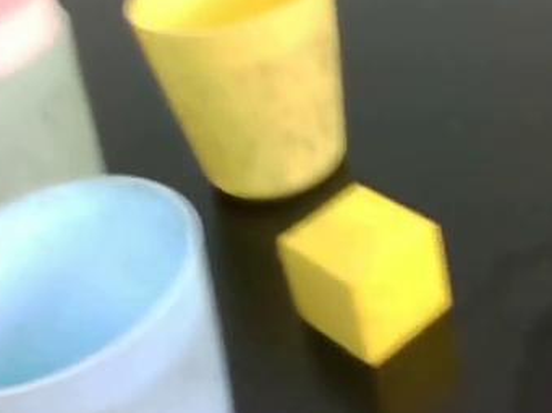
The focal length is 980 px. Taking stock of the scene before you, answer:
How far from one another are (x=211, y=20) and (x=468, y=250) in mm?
144

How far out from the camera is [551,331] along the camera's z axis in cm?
29.5

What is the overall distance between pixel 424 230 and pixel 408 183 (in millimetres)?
78

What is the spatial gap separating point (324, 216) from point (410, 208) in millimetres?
59

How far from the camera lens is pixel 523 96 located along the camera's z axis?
1.300 feet

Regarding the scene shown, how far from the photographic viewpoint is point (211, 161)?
0.381 m

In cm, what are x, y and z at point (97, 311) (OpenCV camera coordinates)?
(-5.0, 2.9, 27.5)

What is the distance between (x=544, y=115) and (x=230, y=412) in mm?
184

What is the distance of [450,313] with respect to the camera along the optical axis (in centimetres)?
31.0

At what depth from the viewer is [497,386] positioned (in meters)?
0.284

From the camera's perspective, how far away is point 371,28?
0.475m

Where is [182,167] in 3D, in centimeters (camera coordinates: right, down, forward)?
(-4.0, -1.7, 41.6)

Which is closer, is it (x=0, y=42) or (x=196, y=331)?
(x=196, y=331)

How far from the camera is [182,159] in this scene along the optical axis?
42.2 cm

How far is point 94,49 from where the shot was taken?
53.3cm

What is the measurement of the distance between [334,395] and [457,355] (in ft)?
0.127

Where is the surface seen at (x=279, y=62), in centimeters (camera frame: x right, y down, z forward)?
(0.1, -5.0, 33.9)

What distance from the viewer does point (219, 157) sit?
37.4 centimetres

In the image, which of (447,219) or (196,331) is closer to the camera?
(196,331)

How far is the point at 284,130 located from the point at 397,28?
0.136 meters

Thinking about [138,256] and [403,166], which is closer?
[138,256]
